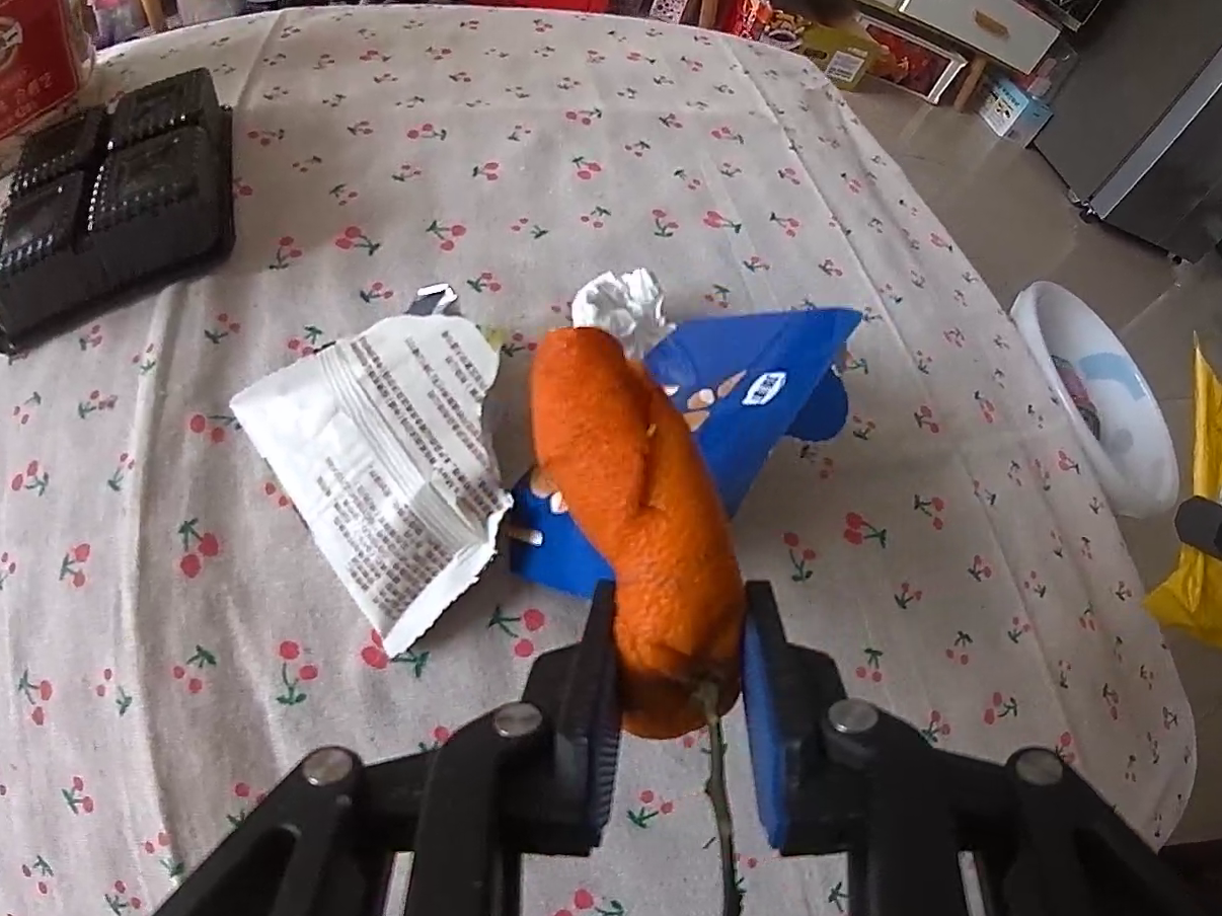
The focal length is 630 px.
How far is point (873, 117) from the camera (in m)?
1.136
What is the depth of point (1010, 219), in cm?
113.5
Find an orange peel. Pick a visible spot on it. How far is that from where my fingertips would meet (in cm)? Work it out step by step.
Where the fingertips would meet: pixel (679, 607), depth ≈ 13.1 cm
Orange peel: pixel (641, 518), depth ≈ 9.5 cm
Forward = object depth - fingertip depth = 9.5 - 13.1 = -3.6 cm
Right of the fingertips ≈ -0.6 cm
Down from the fingertips ≈ -2.4 cm
Total distance = sqrt(forward^2 + right^2 + down^2) = sqrt((-3.6)^2 + (-0.6)^2 + (-2.4)^2) = 4.4 cm
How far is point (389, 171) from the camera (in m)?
0.223
